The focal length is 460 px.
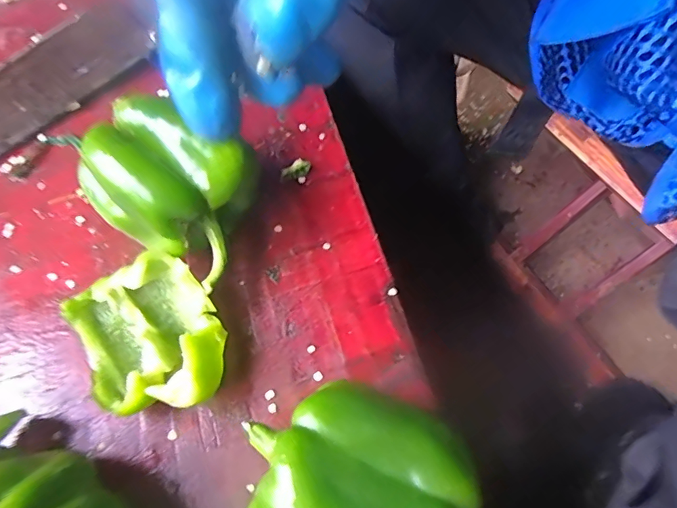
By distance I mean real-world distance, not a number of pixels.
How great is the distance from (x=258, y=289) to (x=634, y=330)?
57.6cm

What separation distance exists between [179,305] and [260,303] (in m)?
0.043

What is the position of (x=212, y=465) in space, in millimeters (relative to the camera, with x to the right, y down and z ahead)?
(-62, 104, 227)

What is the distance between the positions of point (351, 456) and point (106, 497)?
0.111m

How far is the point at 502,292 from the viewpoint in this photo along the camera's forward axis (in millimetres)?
642

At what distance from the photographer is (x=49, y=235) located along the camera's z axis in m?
0.285

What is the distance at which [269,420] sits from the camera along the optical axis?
0.235m

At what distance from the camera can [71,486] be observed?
0.189 metres

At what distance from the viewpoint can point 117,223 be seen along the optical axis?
9.60 inches

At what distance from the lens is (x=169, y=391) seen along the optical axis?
21.6 cm

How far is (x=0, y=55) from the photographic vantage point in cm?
34.9

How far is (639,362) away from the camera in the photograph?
0.607m

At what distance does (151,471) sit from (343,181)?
0.633 ft

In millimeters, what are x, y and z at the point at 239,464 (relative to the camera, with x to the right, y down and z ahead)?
(-48, 103, 226)

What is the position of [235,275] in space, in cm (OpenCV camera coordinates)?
(-6.0, 1.2, 26.9)

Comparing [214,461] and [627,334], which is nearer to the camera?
[214,461]

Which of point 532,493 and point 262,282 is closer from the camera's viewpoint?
point 262,282

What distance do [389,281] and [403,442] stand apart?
105 mm

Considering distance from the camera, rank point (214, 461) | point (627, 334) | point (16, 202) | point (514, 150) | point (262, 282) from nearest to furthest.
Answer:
point (214, 461) → point (262, 282) → point (16, 202) → point (514, 150) → point (627, 334)

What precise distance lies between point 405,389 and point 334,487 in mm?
84

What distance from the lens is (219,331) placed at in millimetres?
236

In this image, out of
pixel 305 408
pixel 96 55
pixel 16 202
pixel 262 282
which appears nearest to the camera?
pixel 305 408

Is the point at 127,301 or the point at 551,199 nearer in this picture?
the point at 127,301
